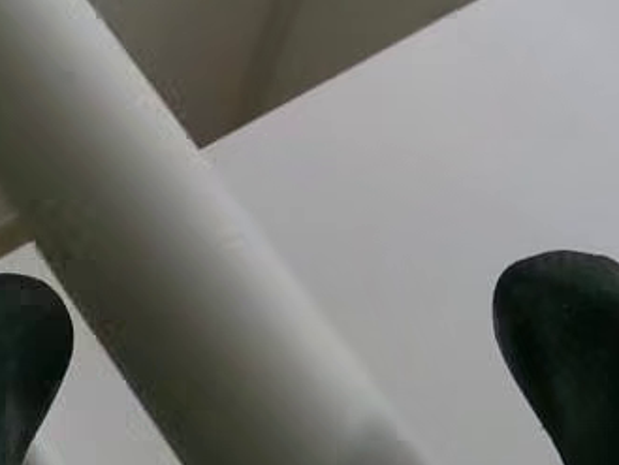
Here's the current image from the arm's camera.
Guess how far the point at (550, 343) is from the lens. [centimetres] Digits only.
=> 9.4
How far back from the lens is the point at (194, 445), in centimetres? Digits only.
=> 8.9
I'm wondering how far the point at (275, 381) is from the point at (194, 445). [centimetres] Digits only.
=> 1.3
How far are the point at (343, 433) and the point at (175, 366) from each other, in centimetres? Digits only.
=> 2.1
